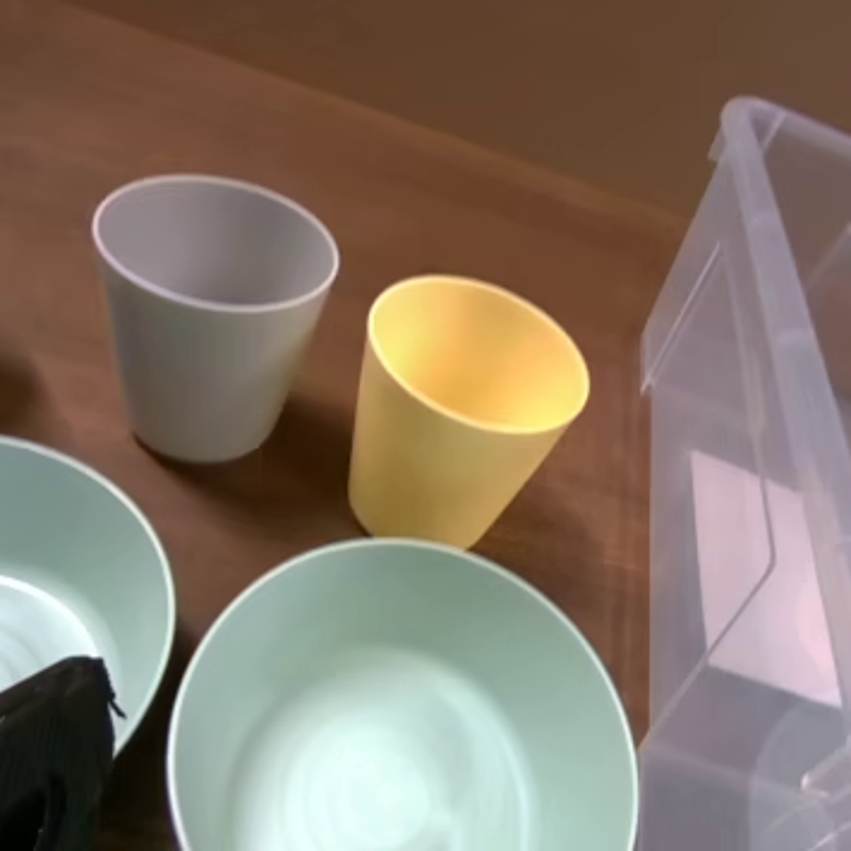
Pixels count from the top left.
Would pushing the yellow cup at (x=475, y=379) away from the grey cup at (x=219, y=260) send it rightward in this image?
yes

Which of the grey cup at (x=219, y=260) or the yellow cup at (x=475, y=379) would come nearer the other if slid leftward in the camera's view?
the yellow cup

